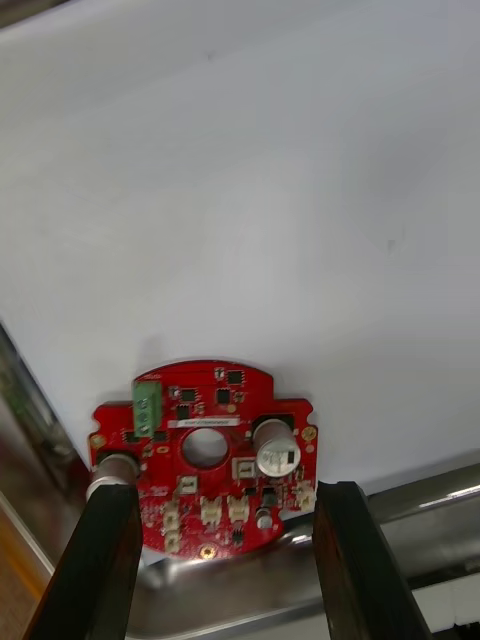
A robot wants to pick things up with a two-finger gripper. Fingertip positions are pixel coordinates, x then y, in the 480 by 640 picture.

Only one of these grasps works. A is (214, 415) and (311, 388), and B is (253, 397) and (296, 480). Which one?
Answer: B

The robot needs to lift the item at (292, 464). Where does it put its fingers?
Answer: [[226, 454], [321, 426]]

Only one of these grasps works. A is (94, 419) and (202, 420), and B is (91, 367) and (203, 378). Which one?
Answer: A

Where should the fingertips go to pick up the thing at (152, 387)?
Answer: [[75, 417], [221, 407]]

